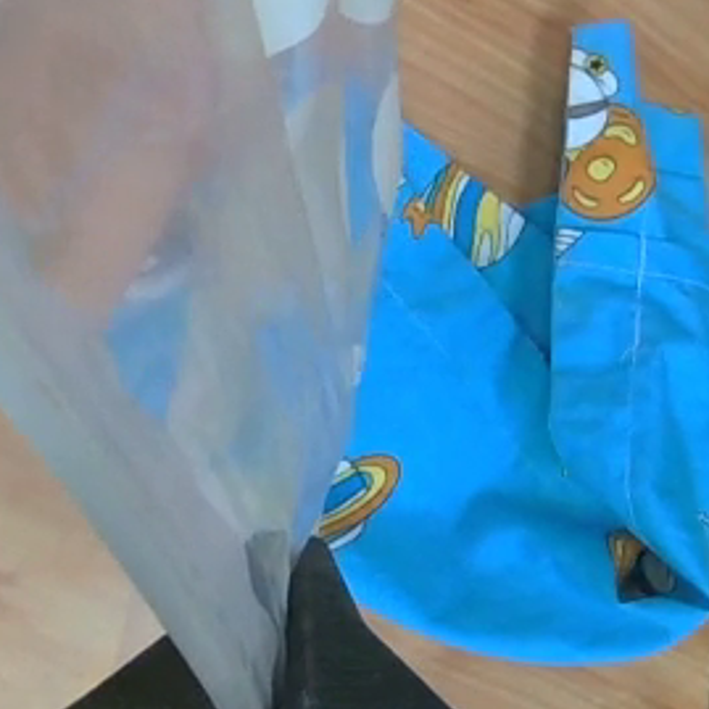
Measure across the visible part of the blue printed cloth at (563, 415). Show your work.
Real size ~ 18.5 cm
Edges: (510, 658), (637, 82)
Size in pixels = sqrt((637 - 510)**2 + (658 - 82)**2) = 590 px
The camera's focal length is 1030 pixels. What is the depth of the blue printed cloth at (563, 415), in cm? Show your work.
Depth = focal length * real size / size in pixels = 1030 * 18.5 / 590 = 32.3 cm
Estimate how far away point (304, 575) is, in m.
0.125
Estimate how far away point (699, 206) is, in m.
0.359
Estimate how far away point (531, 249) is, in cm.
34.8
